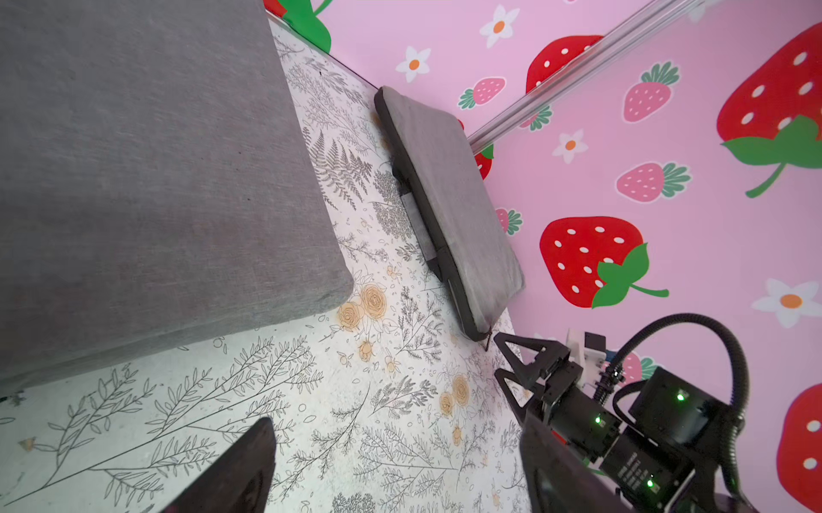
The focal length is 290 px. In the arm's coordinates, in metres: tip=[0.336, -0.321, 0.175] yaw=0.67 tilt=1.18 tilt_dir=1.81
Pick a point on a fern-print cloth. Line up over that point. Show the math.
Fern-print cloth: pixel (375, 389)
Going straight down, the gripper lands at: (232, 435)
Offset right in the image ≈ 0.125 m
Offset up in the image ≈ 0.039 m
Image right, in the arm's axes = (cos(yaw), sin(yaw)) = (cos(0.67), sin(0.67)) = (0.784, 0.621)
Image up, in the arm's axes = (-sin(yaw), cos(yaw)) = (-0.621, 0.784)
Move = offset right · image right + offset up · image up = 0.125 · (0.784, 0.621) + 0.039 · (-0.621, 0.784) = (0.074, 0.108) m
Target = tip + move = (0.336, -0.321) + (0.074, 0.108) = (0.410, -0.213) m
Distance to move = √(0.074² + 0.108²) = 0.131 m
Lined up to begin with (within 0.02 m)? 0.131 ≥ 0.02, so no
